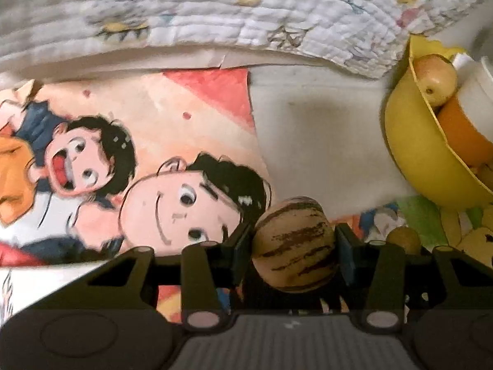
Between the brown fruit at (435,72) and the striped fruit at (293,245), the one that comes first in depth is the striped fruit.
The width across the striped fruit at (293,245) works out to 41 mm.
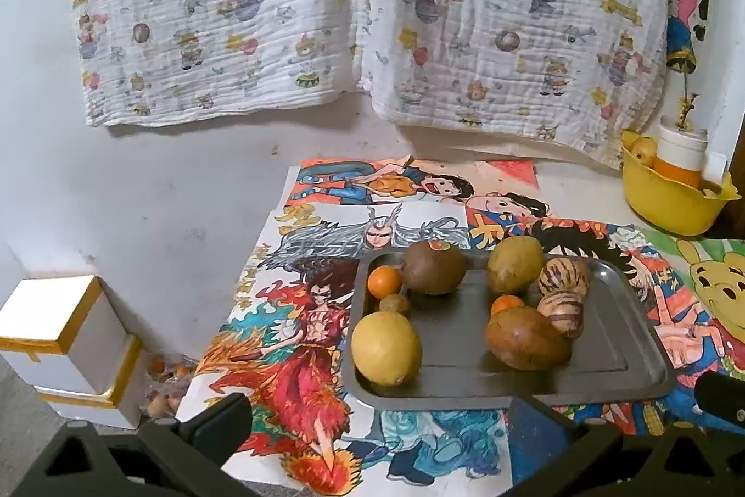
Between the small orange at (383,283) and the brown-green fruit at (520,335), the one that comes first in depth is the brown-green fruit.
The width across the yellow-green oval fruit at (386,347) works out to 53 mm.
